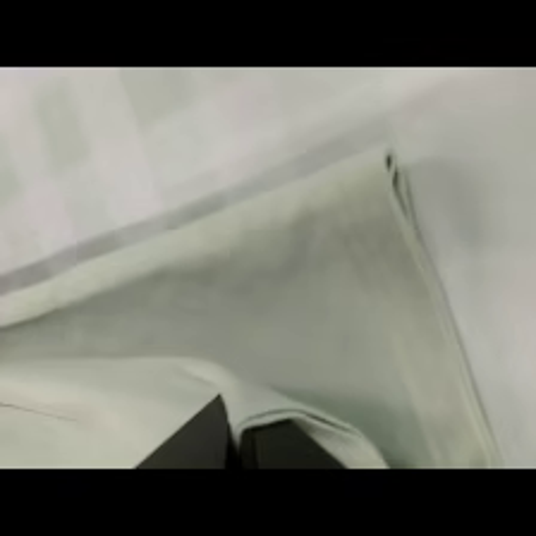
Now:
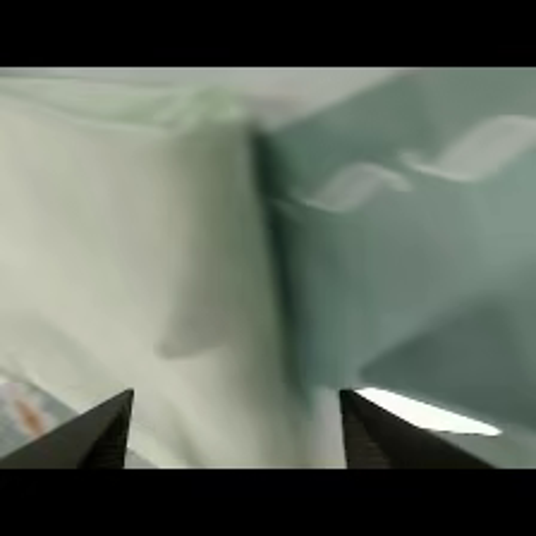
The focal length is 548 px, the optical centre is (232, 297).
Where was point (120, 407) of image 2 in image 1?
on the gripper
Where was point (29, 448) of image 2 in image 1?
on the gripper
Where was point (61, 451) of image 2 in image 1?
on the gripper
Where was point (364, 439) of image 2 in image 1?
on the gripper
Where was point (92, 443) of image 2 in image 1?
on the gripper
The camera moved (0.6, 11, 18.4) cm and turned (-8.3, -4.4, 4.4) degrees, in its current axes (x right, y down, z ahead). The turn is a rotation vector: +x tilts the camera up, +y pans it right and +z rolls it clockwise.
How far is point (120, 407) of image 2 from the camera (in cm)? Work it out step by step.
Same point in image 1: it moves with the camera, so can't triangulate
Depth ~ 17.5 cm
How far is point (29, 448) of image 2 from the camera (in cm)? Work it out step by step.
Same point in image 1: it moves with the camera, so can't triangulate
Depth ~ 14.1 cm
